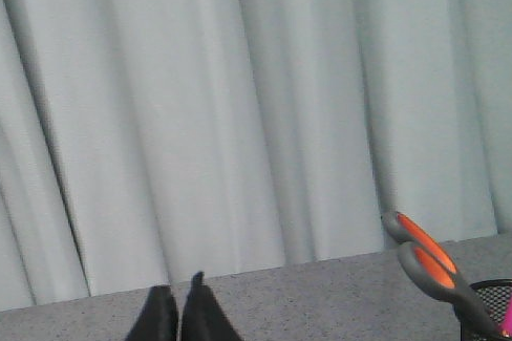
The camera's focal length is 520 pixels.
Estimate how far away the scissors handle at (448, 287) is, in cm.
36.9
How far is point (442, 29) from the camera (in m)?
0.61
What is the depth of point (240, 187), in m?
0.65
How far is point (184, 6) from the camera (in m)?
0.60
